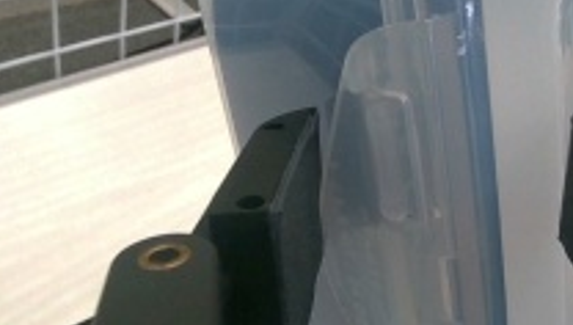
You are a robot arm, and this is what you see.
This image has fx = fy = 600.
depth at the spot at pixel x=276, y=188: 3.4 inches
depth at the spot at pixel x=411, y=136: 4.3 inches
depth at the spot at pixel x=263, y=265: 3.3 inches
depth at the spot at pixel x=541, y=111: 5.1 inches
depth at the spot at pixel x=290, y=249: 3.5 inches
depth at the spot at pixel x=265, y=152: 3.9 inches
